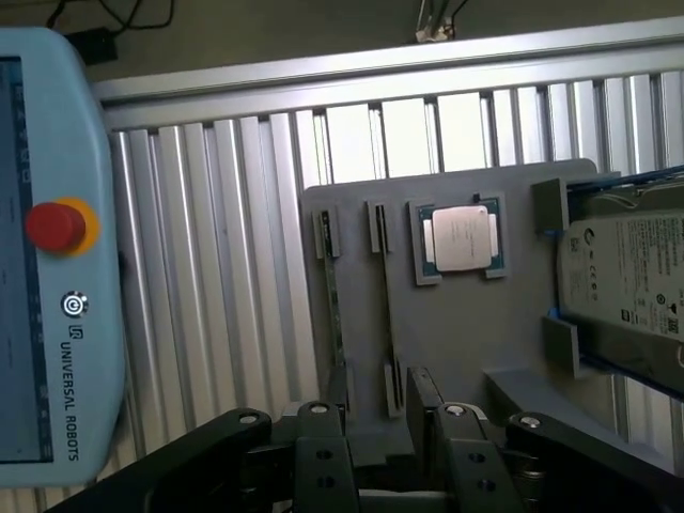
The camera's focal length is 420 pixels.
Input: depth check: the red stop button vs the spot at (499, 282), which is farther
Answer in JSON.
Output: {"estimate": "spot at (499, 282)"}
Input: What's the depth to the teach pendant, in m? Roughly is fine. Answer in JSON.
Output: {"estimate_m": 0.26}
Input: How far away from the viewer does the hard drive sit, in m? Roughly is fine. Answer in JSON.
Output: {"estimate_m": 0.22}
